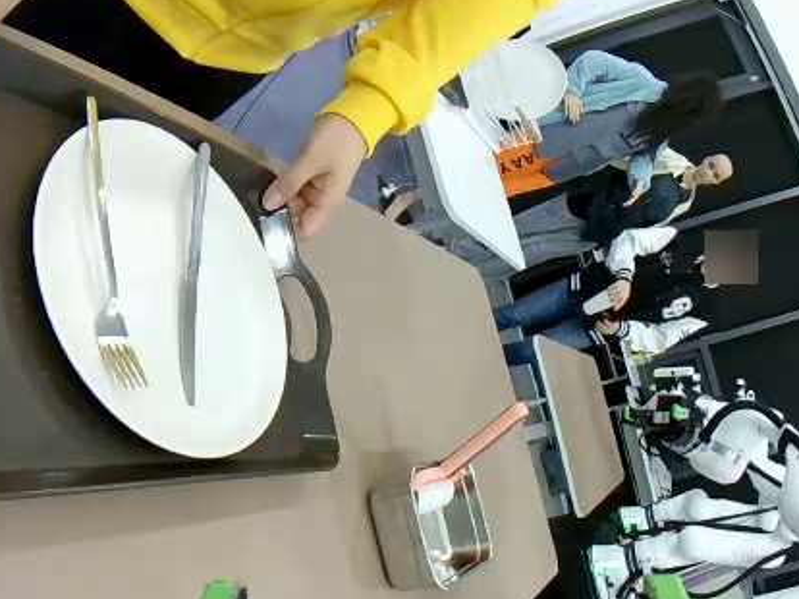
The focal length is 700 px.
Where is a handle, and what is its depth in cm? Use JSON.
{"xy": [452, 466], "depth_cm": 71.6}
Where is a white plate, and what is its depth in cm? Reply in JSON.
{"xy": [149, 163], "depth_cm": 46.9}
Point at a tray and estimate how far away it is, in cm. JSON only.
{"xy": [2, 418], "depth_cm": 32.9}
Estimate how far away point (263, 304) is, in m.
0.57
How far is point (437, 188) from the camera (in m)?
1.33
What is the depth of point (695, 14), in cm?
387.5
